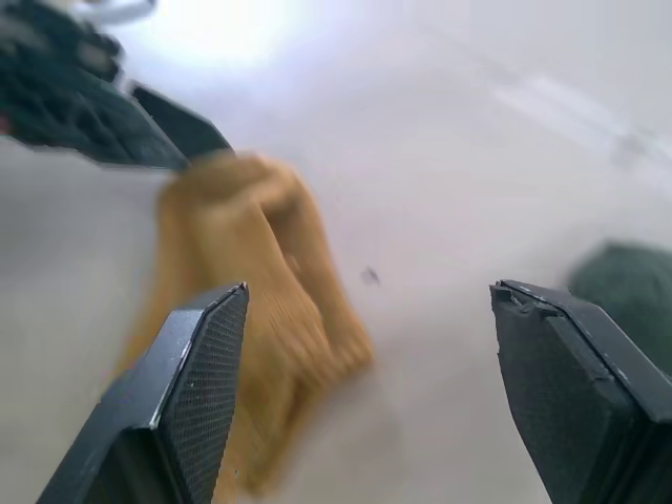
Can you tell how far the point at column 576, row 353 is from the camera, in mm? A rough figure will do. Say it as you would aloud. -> sixty-six millimetres
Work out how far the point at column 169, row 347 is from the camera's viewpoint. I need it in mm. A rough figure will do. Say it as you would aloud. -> sixty-nine millimetres
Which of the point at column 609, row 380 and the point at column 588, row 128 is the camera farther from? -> the point at column 588, row 128
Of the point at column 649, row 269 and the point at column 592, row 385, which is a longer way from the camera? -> the point at column 649, row 269
